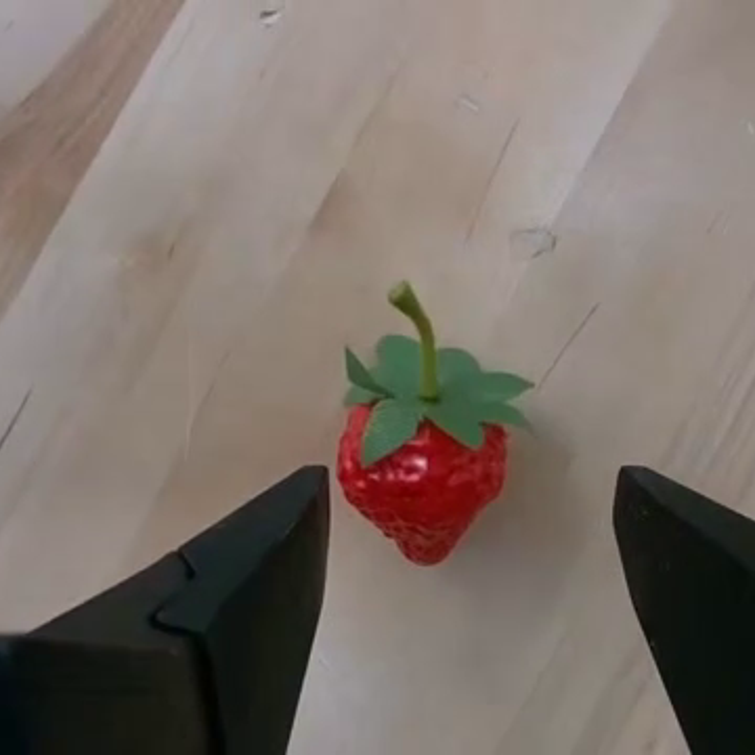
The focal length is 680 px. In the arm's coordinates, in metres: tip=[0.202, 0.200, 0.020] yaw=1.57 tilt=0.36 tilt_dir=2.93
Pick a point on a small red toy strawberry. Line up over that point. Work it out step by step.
Small red toy strawberry: at (422, 460)
Spot straight below the gripper: (477, 492)
Offset right in the image ≈ -0.010 m
Offset up in the image ≈ 0.006 m
Image right, in the arm's axes = (cos(yaw), sin(yaw)) = (cos(1.57), sin(1.57)) = (0.001, 1.000)
Image up, in the arm's axes = (-sin(yaw), cos(yaw)) = (-1.000, 0.001)
Move = offset right × image right + offset up × image up = -0.010 × (0.001, 1.000) + 0.006 × (-1.000, 0.001) = (-0.006, -0.010) m
Goal = tip + move = (0.202, 0.200) + (-0.006, -0.010) = (0.196, 0.190) m
Distance to move = √((-0.006)² + (-0.010)²) = 0.012 m
Lined up already (within 0.02 m)? 0.012 < 0.02, so yes
